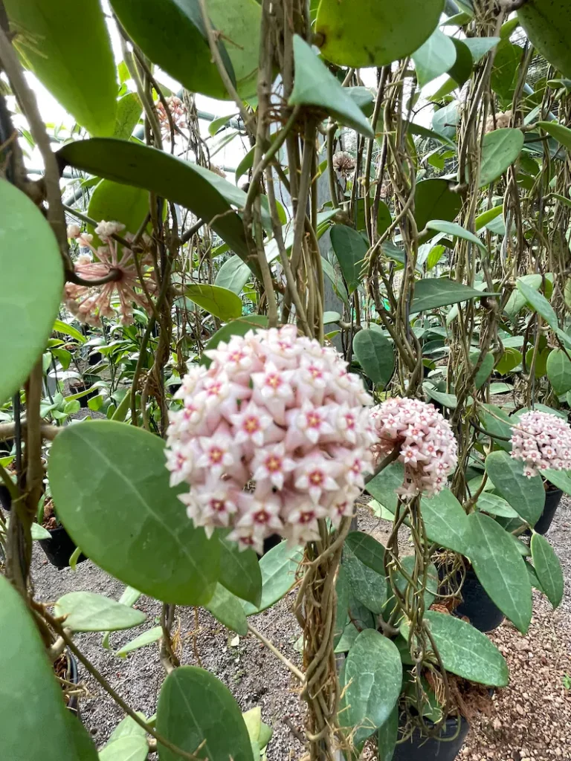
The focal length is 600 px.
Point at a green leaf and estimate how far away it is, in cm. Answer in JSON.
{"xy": [162, 181], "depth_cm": 27.0}
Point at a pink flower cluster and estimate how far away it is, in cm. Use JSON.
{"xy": [270, 438], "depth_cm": 20.9}
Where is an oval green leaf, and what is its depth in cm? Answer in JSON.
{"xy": [130, 511], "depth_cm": 24.1}
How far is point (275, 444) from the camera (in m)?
0.208
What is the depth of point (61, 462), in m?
0.247
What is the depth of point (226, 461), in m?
0.204
